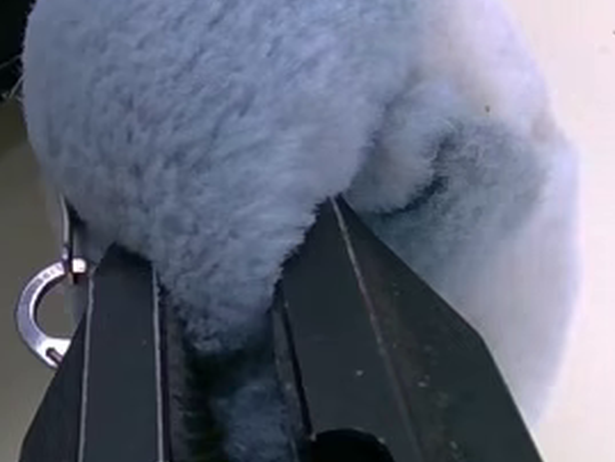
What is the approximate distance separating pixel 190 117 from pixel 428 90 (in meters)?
0.024

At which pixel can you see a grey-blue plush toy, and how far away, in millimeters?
(293,110), 78 millimeters

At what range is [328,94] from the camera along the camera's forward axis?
0.260 feet

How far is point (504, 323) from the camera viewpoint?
4.02 inches

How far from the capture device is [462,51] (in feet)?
0.303

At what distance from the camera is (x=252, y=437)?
7.8cm

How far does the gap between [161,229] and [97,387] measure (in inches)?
0.63

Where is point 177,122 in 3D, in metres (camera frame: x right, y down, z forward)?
(-0.011, -0.010, 0.078)

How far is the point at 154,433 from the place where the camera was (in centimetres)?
6.6

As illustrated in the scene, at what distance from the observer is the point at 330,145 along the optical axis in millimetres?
80

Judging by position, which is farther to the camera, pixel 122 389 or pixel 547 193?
pixel 547 193

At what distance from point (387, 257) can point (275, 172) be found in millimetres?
12

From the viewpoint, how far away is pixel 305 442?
6.5 cm

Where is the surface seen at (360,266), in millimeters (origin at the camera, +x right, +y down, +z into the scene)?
(4, 3, 75)

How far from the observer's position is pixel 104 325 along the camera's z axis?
7.4 centimetres

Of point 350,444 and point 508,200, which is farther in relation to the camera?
point 508,200
